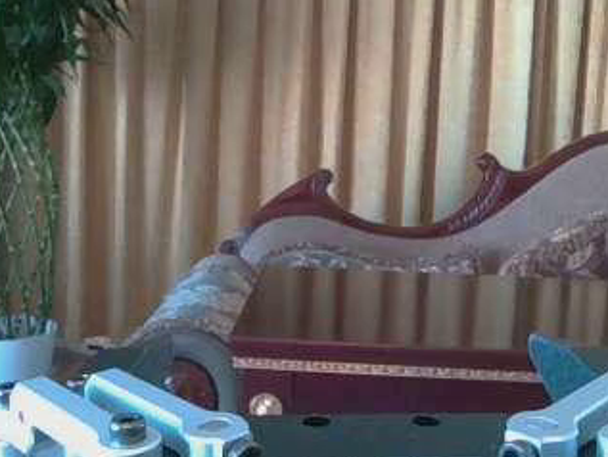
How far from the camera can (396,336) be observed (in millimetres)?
1043

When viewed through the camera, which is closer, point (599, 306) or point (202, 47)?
point (599, 306)

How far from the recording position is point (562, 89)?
9.948 ft

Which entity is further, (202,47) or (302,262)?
(202,47)

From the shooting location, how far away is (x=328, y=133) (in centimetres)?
309.0

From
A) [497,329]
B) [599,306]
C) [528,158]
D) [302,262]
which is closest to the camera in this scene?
[497,329]

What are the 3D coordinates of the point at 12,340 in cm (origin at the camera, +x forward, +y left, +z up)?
(251.8, 95.6, -36.5)

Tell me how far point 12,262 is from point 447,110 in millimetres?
1741

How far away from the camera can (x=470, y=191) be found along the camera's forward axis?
3.08 metres

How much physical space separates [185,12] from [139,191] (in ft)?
2.48

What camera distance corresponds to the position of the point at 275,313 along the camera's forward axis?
1.13m

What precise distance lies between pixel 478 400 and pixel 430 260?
4.702 ft

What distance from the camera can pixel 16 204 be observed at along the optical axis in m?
2.49

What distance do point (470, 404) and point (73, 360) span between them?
7.799 feet

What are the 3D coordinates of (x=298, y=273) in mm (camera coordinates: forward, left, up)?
(1371, 10, -79)

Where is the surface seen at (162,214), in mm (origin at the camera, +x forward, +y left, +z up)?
(3185, 593, 65)

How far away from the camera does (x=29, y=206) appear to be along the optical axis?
8.188 ft

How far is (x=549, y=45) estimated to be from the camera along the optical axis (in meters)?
3.02

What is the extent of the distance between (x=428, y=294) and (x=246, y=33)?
203.6cm

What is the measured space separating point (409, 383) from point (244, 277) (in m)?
1.31

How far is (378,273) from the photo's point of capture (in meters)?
1.38

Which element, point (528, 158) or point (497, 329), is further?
point (528, 158)

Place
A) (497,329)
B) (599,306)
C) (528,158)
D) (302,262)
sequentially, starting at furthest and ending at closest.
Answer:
(528,158)
(302,262)
(599,306)
(497,329)
